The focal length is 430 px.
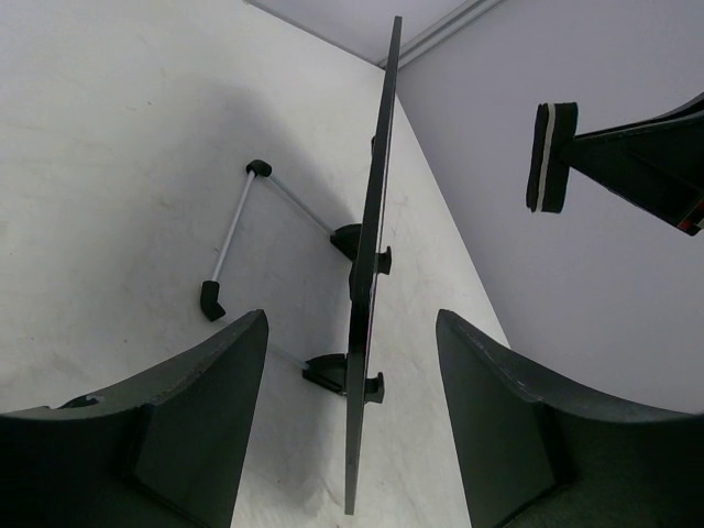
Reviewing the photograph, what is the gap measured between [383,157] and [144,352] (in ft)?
0.53

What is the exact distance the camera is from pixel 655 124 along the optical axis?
257mm

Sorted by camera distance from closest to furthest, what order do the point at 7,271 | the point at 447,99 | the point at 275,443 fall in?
the point at 7,271 → the point at 275,443 → the point at 447,99

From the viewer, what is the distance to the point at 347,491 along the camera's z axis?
9.01 inches

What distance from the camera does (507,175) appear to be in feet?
2.63

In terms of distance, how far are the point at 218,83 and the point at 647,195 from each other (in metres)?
0.34

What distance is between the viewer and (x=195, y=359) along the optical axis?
0.10m

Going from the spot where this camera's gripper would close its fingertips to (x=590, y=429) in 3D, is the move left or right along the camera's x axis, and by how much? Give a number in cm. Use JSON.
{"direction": "right", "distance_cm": 3.1}

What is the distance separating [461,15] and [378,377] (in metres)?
0.72

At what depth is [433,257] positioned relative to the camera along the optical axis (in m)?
0.66

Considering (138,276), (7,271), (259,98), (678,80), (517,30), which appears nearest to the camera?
(7,271)

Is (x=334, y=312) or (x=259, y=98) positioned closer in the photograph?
(x=334, y=312)

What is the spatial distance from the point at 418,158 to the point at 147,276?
2.061ft

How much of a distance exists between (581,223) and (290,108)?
0.57 m

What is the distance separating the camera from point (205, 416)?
0.09 m

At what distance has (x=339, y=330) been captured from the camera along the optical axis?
382 mm

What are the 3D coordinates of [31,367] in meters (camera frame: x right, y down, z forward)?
(-0.141, 0.042, 0.186)

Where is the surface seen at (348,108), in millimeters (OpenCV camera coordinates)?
(-11, -226, 598)

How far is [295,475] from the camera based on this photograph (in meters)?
0.28

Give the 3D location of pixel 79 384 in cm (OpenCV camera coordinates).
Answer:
(-12.8, 5.3, 19.9)

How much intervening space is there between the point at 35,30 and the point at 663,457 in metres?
0.34

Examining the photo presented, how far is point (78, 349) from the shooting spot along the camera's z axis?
0.669ft

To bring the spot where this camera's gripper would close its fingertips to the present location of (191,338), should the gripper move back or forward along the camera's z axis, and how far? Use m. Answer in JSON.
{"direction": "forward", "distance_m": 0.108}

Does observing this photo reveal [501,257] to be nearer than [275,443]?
No

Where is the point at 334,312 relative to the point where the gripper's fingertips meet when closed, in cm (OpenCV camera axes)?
(-1.7, 2.0, 23.7)

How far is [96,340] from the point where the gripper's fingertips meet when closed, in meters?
0.14
